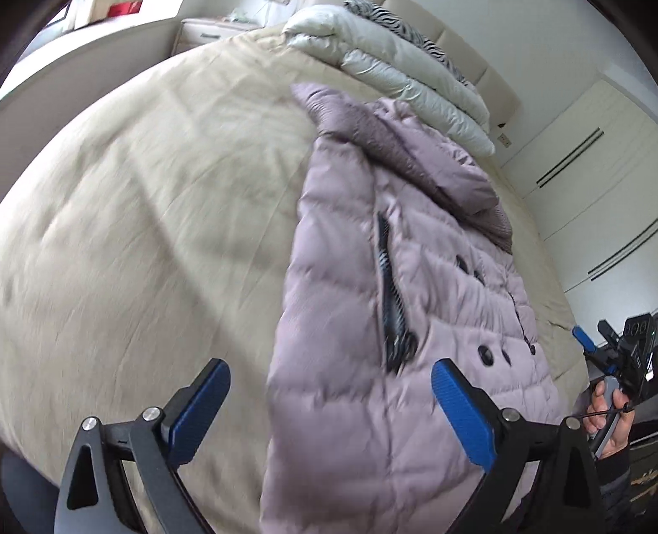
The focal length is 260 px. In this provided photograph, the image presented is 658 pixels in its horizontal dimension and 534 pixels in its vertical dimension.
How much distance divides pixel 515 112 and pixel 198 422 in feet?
8.064

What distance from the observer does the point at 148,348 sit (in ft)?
0.378

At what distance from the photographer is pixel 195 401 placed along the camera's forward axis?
0.069 metres

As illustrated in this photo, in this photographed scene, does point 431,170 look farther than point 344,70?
No

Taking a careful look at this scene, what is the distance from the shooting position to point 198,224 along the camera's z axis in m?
0.171

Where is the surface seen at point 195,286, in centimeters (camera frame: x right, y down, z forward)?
(-8.5, 1.2, 14.7)

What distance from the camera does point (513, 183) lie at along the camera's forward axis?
190.4cm

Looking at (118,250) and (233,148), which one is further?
(233,148)

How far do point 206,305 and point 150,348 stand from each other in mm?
46

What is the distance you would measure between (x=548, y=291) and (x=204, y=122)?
1142mm

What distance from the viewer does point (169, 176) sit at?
19.4cm

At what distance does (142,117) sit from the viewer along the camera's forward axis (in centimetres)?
22.7

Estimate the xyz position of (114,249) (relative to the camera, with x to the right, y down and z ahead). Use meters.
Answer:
(-0.154, -0.016, 0.135)

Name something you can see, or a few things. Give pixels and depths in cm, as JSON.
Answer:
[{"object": "beige bedspread", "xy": [140, 205], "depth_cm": 16.5}]

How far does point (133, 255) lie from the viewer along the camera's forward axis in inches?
5.45

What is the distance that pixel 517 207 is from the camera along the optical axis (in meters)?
0.981

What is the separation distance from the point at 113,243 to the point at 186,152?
0.136 metres

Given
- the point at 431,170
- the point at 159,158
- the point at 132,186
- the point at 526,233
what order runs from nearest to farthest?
the point at 132,186, the point at 159,158, the point at 431,170, the point at 526,233
